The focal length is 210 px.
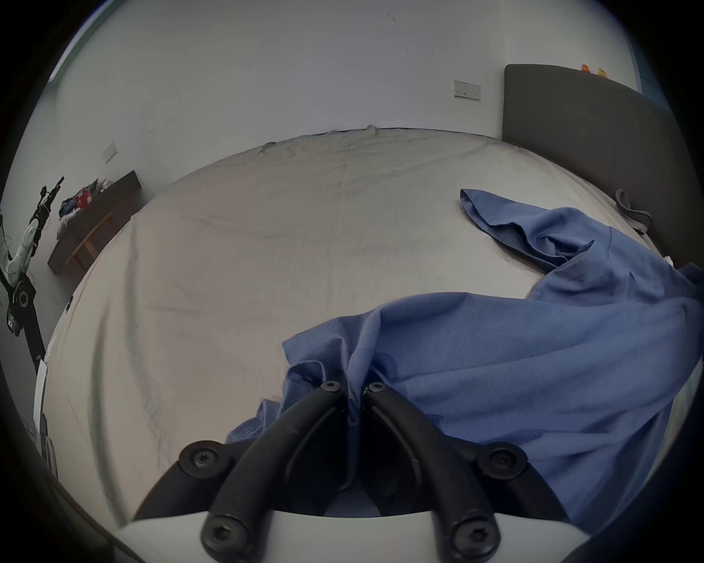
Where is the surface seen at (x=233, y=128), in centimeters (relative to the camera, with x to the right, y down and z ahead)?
(-59.4, -76.6, 74.3)

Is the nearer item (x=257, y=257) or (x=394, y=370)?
(x=394, y=370)

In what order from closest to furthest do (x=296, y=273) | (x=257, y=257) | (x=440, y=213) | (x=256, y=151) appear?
(x=296, y=273)
(x=257, y=257)
(x=440, y=213)
(x=256, y=151)

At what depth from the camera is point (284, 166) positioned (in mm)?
440

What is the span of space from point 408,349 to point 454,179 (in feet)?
0.999

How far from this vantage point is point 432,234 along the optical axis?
19.0cm

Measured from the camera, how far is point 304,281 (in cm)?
16.3

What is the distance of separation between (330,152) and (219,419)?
1.908 ft

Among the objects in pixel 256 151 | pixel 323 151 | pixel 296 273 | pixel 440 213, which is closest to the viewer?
pixel 296 273

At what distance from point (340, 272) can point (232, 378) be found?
0.111 m

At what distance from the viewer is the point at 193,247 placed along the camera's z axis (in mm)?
229

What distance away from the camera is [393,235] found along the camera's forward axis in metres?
0.194

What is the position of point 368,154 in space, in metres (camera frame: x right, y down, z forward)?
(0.038, -0.302, 0.432)

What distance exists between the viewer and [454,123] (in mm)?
814

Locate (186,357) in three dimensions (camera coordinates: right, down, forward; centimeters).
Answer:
(-12.7, 5.8, 12.0)

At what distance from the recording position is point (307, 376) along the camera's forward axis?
0.110 m

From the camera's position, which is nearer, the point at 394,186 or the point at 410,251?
the point at 410,251

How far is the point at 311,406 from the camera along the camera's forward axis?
0.072 m

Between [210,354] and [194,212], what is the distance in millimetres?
357

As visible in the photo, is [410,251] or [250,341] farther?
[410,251]

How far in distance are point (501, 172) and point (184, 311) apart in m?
0.567

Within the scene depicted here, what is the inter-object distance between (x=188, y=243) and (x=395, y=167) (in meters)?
0.369

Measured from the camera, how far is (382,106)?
763 mm
